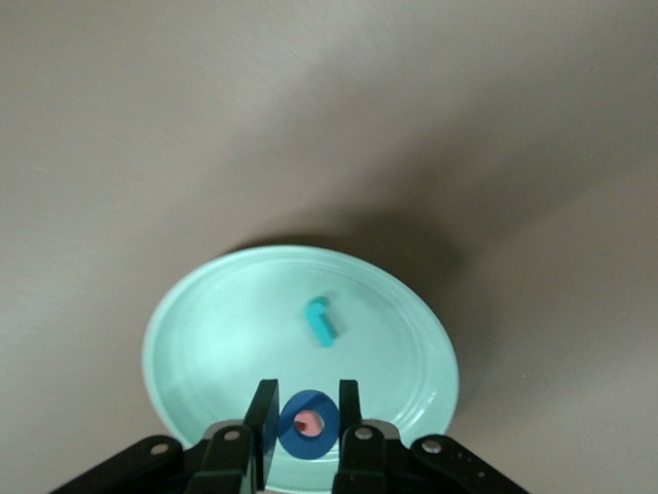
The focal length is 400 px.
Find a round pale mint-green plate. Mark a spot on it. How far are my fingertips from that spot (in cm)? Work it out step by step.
Where the fingertips would meet: pixel (307, 402), depth ≈ 16.4 cm
Round pale mint-green plate: pixel (229, 328), depth ≈ 26.0 cm
Forward = object depth − fingertip depth = 26.0 − 16.4 = 9.6 cm
Right of the fingertips ≈ -5.7 cm
Down from the fingertips ≈ -1.2 cm
Distance = √(forward² + right² + down²) = √(9.6² + (-5.7)² + (-1.2)²) = 11.2 cm
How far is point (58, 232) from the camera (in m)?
0.249
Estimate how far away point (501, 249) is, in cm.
23.5
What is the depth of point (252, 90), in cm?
21.0
